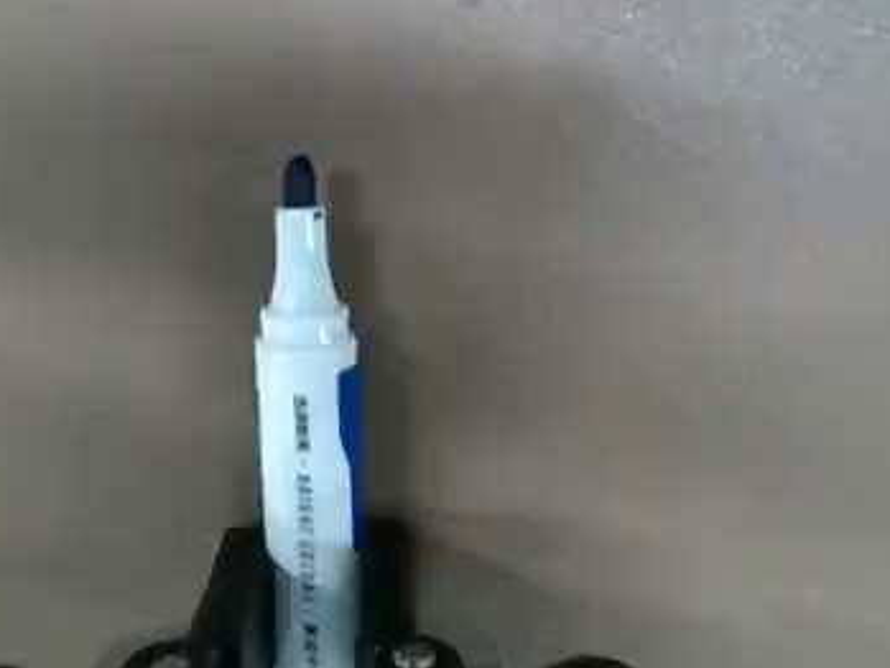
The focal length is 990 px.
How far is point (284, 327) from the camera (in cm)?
13.4
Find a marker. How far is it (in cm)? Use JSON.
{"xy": [309, 406], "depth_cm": 13.4}
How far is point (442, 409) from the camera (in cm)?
15.0
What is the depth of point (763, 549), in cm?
14.8
